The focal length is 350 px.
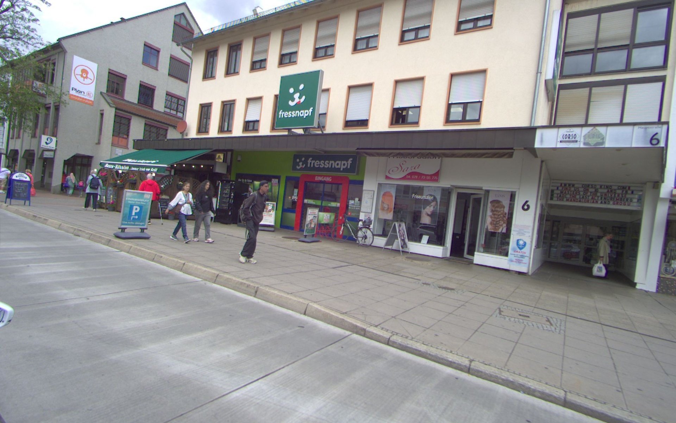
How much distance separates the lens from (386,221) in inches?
558

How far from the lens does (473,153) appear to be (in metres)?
9.65

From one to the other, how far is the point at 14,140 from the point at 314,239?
33618mm

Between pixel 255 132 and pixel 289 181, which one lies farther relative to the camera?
pixel 255 132

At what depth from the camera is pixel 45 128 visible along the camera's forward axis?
26819 millimetres

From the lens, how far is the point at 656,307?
8239 millimetres

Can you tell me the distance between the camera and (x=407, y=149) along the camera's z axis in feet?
35.3

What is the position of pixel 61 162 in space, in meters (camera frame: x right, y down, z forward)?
(-19.86, -4.03, 24.82)

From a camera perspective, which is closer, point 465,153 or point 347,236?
point 465,153

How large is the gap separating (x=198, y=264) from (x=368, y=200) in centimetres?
760

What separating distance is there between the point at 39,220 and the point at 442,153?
12425mm

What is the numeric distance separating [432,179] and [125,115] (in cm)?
2553

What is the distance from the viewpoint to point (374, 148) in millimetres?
11370

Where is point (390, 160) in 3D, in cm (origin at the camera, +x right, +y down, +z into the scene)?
(185, -210, 1247)

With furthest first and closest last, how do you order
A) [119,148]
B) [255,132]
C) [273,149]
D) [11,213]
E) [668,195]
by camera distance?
[119,148] → [255,132] → [273,149] → [11,213] → [668,195]

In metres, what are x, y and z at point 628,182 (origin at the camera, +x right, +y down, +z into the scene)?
(9.86, -1.25, 11.84)

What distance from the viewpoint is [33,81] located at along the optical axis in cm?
2581

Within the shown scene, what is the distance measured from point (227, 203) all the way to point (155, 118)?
17.7m

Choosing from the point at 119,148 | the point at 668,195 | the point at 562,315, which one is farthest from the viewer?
the point at 119,148

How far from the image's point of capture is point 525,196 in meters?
10.1

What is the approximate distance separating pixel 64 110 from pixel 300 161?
20.8 metres

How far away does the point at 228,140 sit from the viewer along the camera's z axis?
589 inches
